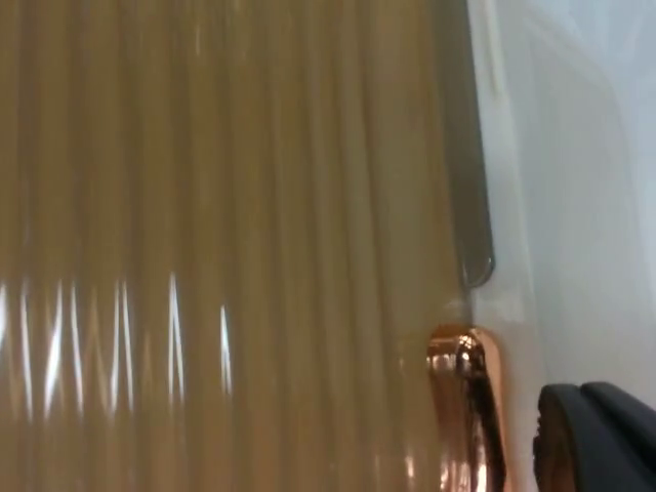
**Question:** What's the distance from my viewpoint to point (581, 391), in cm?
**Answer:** 11.5 centimetres

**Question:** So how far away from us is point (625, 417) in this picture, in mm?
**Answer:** 101 millimetres

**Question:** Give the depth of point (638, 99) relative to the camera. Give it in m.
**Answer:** 0.247 metres

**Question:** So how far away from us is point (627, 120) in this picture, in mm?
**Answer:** 250 millimetres

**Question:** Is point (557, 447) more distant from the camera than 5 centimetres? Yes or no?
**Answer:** Yes

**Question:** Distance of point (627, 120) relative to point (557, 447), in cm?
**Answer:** 18.5 centimetres

